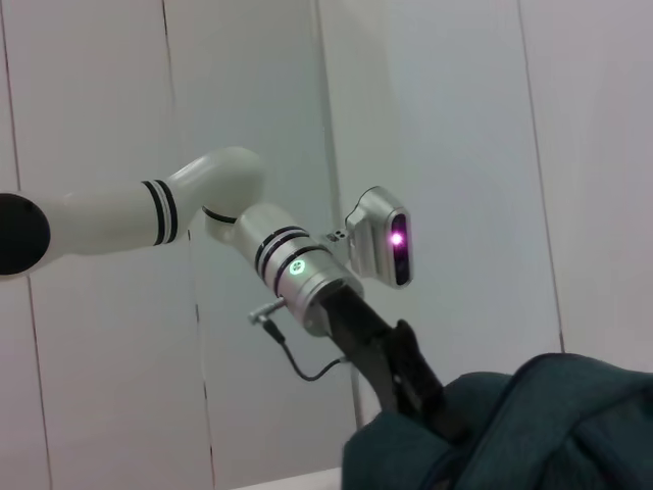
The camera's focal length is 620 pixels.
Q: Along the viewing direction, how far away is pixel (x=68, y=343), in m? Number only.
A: 1.53
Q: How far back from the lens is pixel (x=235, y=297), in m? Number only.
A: 1.58
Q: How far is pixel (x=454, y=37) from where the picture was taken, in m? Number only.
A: 0.77
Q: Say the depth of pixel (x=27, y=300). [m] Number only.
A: 1.51
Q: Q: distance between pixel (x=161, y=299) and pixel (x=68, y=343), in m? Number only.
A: 0.24
